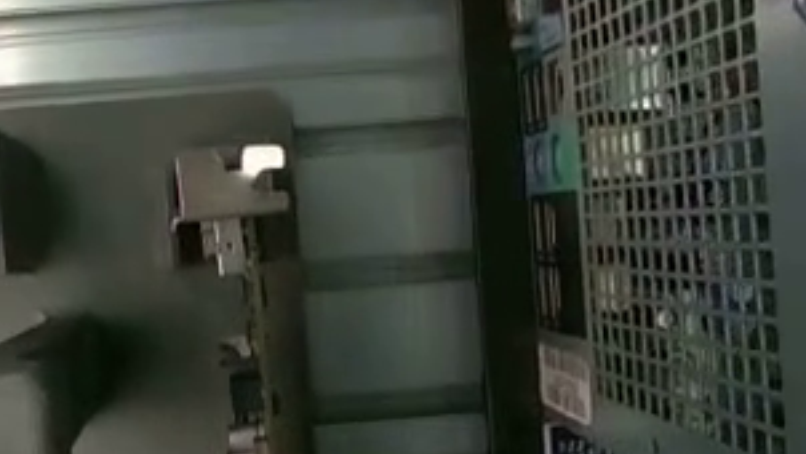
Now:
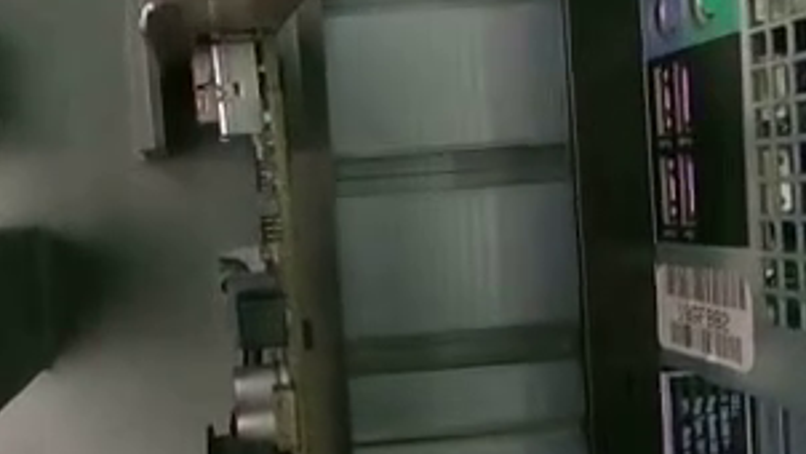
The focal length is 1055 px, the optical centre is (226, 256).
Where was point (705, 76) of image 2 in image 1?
[562, 215]
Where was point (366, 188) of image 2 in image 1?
[330, 284]
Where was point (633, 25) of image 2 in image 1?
[520, 169]
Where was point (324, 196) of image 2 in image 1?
[294, 292]
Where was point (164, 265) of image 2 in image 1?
[177, 342]
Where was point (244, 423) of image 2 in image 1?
out of view
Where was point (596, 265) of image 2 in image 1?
[495, 344]
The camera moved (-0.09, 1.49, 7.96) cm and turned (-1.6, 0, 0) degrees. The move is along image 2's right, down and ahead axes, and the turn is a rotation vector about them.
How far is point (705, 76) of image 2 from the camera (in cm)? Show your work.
Match in image 1: (562, 215)
Lens distortion: small
Corrected for the turn = (562, 215) rotated by (1.6, 0, 0) degrees = (562, 185)
Disparity in x = 562 - 705 = -143 px
Pixels from centre = 562 - 226 = 336 px
Depth = (focal length * move right - pixels from centre * move ahead) / disparity = (1055 * (-0.09) - 336 * 7.96) / (-143) = (-94.95 - 2674.56) / (-143) = -2769.51 / (-143) = 19.4 cm
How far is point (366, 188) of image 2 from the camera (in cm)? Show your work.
Match in image 1: (330, 284)
Lens distortion: small
Corrected for the turn = (330, 284) rotated by (1.6, 0, 0) degrees = (330, 255)
Disparity in y = 255 - 188 = 67 px
Pixels from centre = 255 - 256 = -1 px
Depth = (focal length * move down - pixels from centre * move ahead) / disparity = (1055 * 1.49 - (-1) * 7.96) / 67 = (1571.95 - (-7.96)) / 67 = 1579.91 / 67 = 23.6 cm
